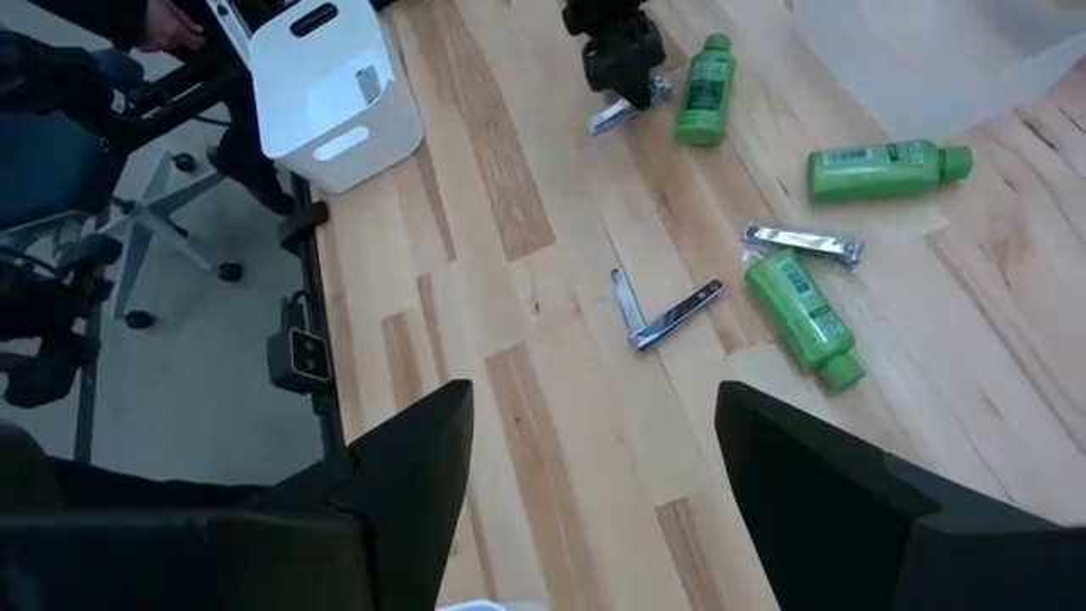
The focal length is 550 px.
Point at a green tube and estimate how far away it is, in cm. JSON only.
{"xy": [820, 340], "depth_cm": 35.6}
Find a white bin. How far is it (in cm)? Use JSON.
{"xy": [940, 61], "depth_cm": 42.0}
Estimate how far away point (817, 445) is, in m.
0.076
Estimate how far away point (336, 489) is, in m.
0.064
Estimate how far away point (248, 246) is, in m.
1.792
